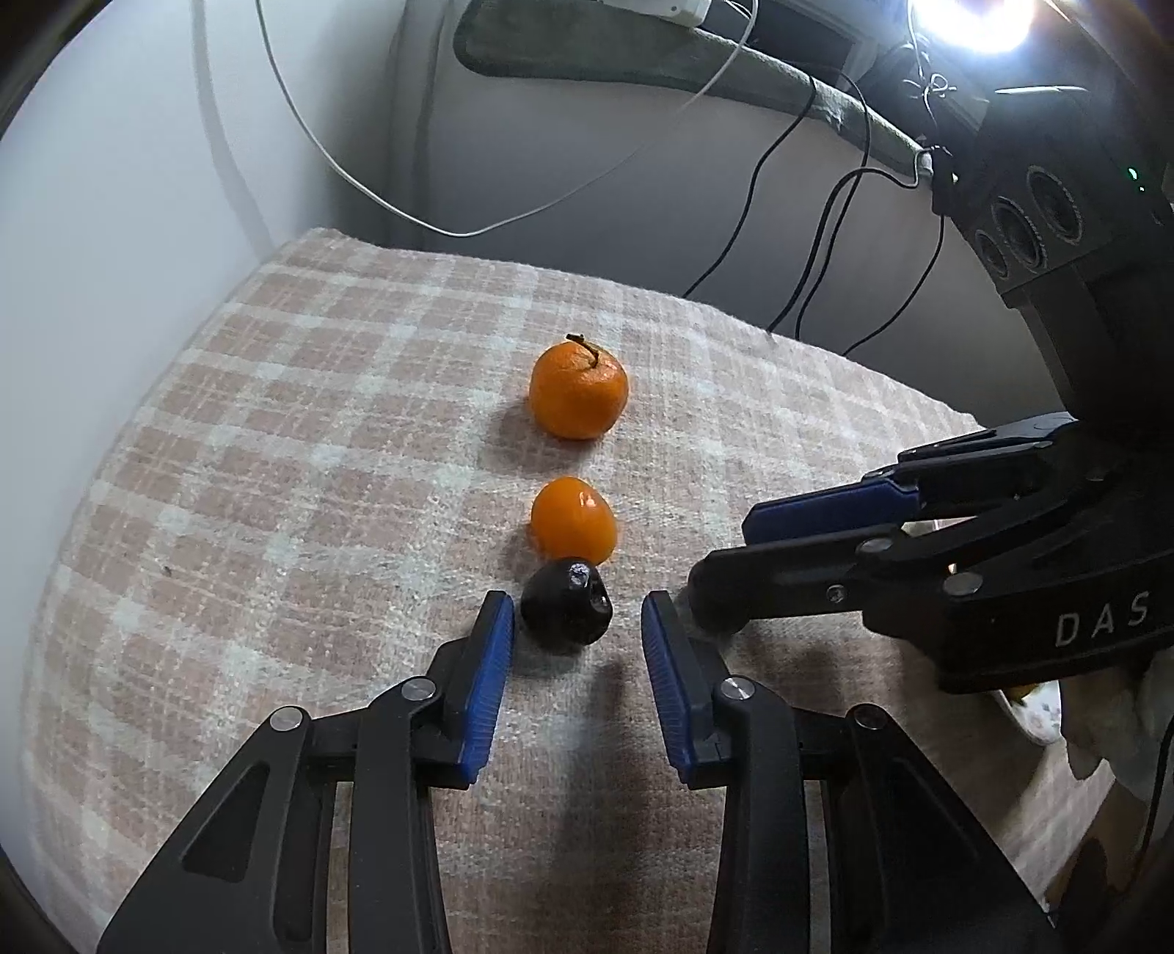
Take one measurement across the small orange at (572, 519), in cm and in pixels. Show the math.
Real size ~ 2.6 cm
Endpoints: (530, 514), (617, 525)
Size in pixels = sqrt((617 - 530)**2 + (525 - 514)**2) = 88 px
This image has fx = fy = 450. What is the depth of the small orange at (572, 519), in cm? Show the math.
Depth = focal length * real size / size in pixels = 450 * 2.6 / 88 = 13.3 cm
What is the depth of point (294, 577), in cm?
11.3
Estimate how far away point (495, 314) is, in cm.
20.7
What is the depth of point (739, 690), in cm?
7.5
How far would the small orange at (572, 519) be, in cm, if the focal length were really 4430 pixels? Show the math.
Depth = focal length * real size / size in pixels = 4430 * 2.6 / 88 = 130.9 cm
